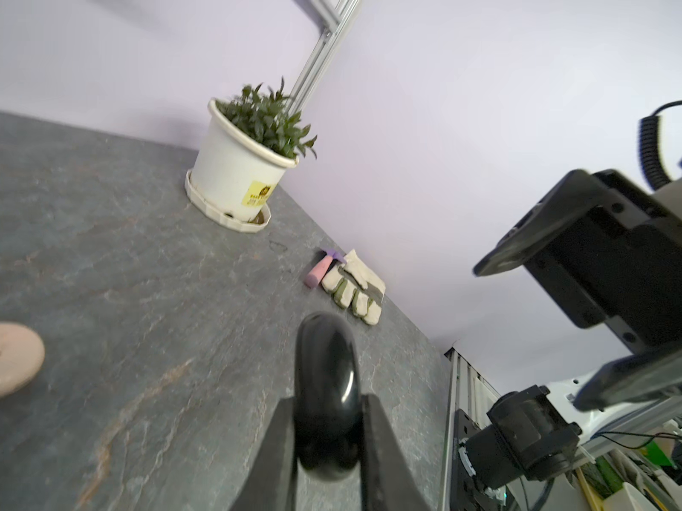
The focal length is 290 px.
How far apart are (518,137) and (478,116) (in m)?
0.092

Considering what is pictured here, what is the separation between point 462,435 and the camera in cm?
47.2

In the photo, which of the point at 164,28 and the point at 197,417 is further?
the point at 164,28

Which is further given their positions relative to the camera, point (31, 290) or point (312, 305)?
point (312, 305)

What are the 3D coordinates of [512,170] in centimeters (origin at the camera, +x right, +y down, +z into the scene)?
(36.8, -17.2, 64.8)

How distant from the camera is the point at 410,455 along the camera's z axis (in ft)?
1.248

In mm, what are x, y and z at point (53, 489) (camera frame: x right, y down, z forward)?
(-175, 133, 163)

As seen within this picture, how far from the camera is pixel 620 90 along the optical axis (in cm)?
57.0

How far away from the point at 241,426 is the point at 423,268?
57.8 cm

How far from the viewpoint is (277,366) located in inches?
13.44

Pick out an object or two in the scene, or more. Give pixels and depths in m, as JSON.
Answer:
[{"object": "black round charging case", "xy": [327, 388], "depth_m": 0.081}]

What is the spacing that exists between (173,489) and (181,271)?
0.713ft

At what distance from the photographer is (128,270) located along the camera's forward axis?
298mm

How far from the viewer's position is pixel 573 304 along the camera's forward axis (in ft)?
0.567

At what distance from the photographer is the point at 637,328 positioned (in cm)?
16.0

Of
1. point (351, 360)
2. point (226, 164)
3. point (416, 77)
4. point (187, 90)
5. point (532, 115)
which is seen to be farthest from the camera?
point (416, 77)

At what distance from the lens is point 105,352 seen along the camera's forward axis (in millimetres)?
230

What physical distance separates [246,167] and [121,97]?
0.863ft
